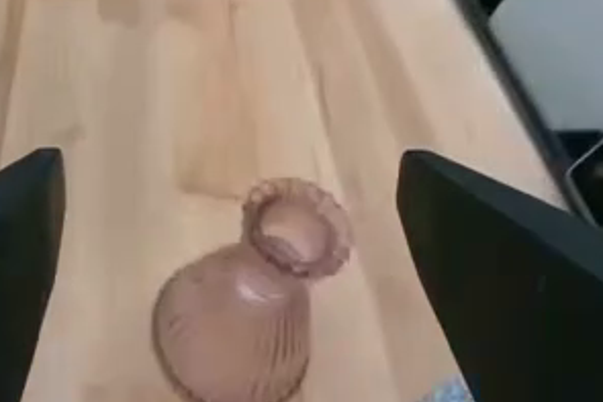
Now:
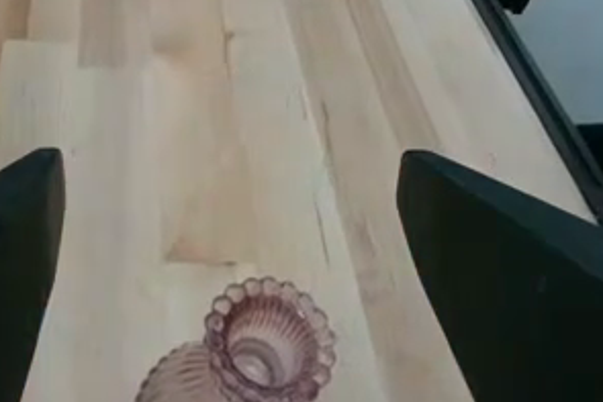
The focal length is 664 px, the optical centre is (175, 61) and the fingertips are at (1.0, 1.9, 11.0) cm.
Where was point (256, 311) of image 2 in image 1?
[284, 203]
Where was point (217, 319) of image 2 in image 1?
[252, 207]
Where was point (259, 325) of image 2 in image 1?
[287, 215]
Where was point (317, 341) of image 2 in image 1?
[338, 229]
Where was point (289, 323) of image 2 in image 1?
[312, 215]
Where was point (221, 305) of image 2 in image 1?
[255, 195]
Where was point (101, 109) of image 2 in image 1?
[118, 61]
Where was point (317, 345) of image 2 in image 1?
[338, 232]
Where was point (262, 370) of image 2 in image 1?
[291, 248]
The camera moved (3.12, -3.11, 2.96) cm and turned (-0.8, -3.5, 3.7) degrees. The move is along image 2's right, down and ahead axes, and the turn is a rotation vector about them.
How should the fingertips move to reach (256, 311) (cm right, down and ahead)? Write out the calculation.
Same point in image 1: (284, 203)
Lens distortion: small
Without the rotation = (284, 203) rotated by (0.8, 3.5, -3.7) degrees = (335, 186)
Parallax in y = 186 - 311 = -125 px
Pixels from centre = 186 - 61 = 125 px
Depth = (focal length * move down - pixels from centre * move ahead) / parallax = (664 * (-3.11) - 125 * 2.96) / (-125) = (-2065.04 - 370) / (-125) = -2435.04 / (-125) = 19.5 cm
Right of the camera = (x - centre x) * depth / focal length = (256 - 175) * 19.5 / 664 = 2.4 cm
Down from the camera = (y - centre y) * depth / focal length = (311 - 61) * 19.5 / 664 = 7.3 cm
From the fingertips = (right, down, depth) - fingertips = (2.4, 7.3, 19.5) - (1.0, 1.9, 11.0) = (1.4, 5.4, 8.5) cm
If I closed now, would that point be between the fingertips? no
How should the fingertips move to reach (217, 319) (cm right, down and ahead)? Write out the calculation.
Same point in image 1: (252, 207)
Lens distortion: small
Without the rotation = (252, 207) rotated by (0.8, 3.5, -3.7) degrees = (302, 192)
Parallax in y = 192 - 319 = -127 px
Pixels from centre = 192 - 61 = 131 px
Depth = (focal length * move down - pixels from centre * move ahead) / parallax = (664 * (-3.11) - 131 * 2.96) / (-127) = (-2065.04 - 387.76) / (-127) = -2452.8 / (-127) = 19.3 cm
Right of the camera = (x - centre x) * depth / focal length = (217 - 175) * 19.3 / 664 = 1.2 cm
Down from the camera = (y - centre y) * depth / focal length = (319 - 61) * 19.3 / 664 = 7.5 cm
From the fingertips = (right, down, depth) - fingertips = (1.2, 7.5, 19.3) - (1.0, 1.9, 11.0) = (0.2, 5.6, 8.3) cm
If I closed now, would that point be between the fingertips? no
